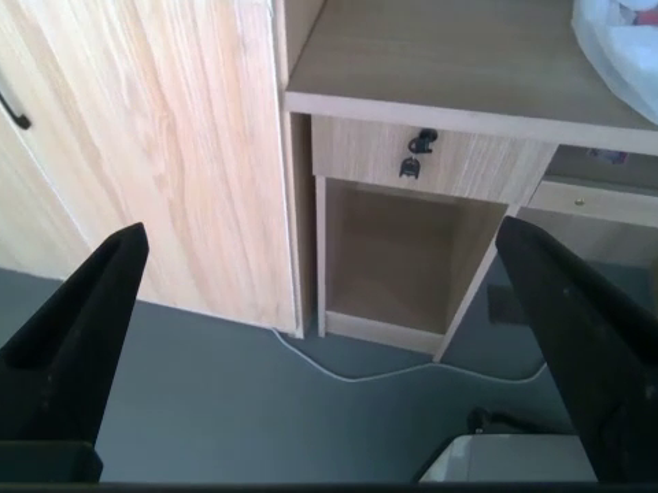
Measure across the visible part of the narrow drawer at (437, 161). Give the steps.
Real span ≈ 29.6 cm
Opposite edges: (313, 146), (542, 175)
Span in the image = √((542 - 313)² + (175 - 146)²) = 231 px
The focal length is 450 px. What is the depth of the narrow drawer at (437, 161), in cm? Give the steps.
Depth = focal length · real span / span in the image = 450 · 29.6 / 231 = 57.7 cm
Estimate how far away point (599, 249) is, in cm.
121.3
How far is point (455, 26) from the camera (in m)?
0.612
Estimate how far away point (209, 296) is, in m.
0.969
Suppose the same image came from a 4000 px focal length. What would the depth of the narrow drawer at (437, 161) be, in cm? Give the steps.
Depth = focal length · real span / span in the image = 4000 · 29.6 / 231 = 512.6 cm
